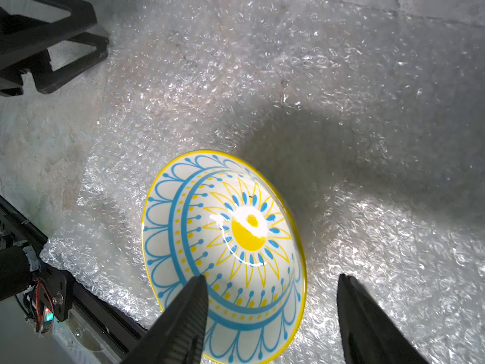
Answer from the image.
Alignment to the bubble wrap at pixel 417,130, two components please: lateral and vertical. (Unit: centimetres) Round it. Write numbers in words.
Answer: Right by nine centimetres, up by four centimetres.
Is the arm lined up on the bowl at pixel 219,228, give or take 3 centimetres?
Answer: No.
